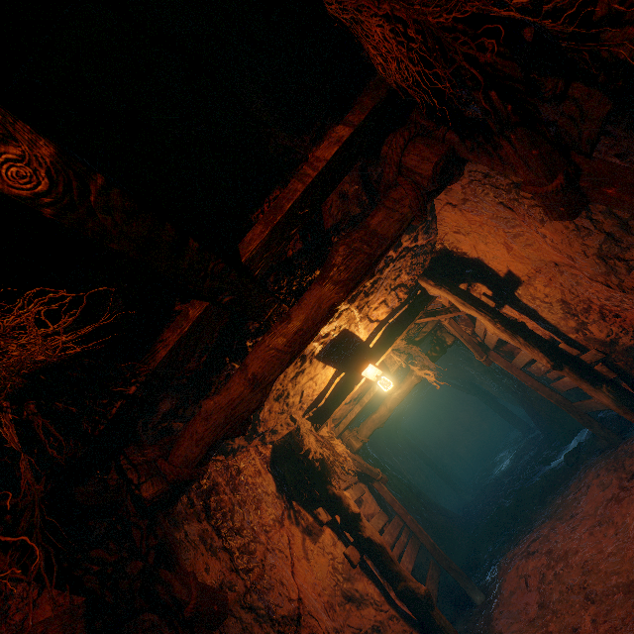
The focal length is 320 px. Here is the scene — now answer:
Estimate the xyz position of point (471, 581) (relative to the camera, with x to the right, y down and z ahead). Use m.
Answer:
(3.18, 5.47, 6.55)

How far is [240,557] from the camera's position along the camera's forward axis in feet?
12.3

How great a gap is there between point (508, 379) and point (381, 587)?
778 cm

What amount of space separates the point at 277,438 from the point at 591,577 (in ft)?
16.0

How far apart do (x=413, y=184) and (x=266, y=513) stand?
15.9 ft

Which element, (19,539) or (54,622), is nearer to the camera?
(19,539)

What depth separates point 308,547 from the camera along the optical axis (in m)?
4.80

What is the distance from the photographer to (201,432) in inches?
110

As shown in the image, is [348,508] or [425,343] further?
[425,343]

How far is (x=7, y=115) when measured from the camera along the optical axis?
3.63 feet

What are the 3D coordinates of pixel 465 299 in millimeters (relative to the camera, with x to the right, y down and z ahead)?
(2591, -303, 5547)

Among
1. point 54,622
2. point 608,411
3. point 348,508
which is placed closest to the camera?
point 54,622

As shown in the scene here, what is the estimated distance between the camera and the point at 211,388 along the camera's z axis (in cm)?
358

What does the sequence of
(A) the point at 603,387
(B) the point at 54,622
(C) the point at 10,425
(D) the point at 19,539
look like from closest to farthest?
1. (D) the point at 19,539
2. (C) the point at 10,425
3. (B) the point at 54,622
4. (A) the point at 603,387

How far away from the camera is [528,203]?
3.44 metres

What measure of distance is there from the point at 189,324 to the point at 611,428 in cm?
920

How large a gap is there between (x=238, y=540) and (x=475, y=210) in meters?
5.31

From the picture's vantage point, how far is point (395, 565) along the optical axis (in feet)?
16.0

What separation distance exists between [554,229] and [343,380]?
4763 mm

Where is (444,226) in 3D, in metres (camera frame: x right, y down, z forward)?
(2.11, -1.50, 5.26)

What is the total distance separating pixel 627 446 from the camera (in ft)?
19.1

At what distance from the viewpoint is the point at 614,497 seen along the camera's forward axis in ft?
16.8
